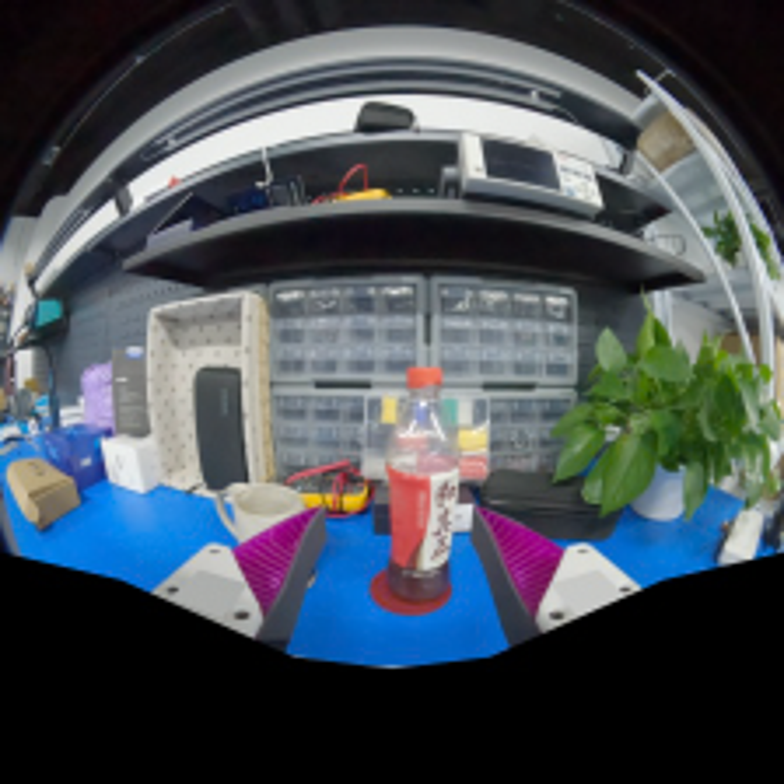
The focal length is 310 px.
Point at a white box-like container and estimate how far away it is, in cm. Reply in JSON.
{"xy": [141, 456], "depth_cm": 41.4}
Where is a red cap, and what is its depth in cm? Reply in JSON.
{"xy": [425, 372], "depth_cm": 22.9}
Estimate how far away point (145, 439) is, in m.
0.457
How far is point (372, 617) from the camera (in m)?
0.233
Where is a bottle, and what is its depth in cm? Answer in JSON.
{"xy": [421, 474], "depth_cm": 22.0}
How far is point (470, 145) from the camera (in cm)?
29.0
